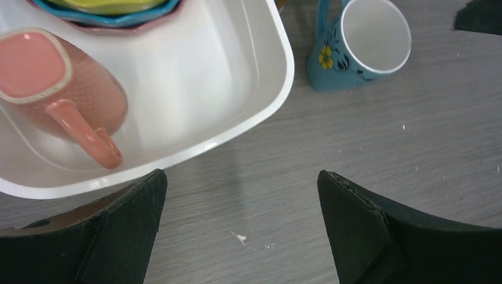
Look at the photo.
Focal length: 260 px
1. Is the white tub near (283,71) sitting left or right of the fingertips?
Right.
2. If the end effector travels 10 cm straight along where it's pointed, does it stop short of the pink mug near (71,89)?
Nope.
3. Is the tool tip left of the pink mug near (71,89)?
Nope.
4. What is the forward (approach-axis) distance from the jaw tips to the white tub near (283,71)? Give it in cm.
~12.9 cm.
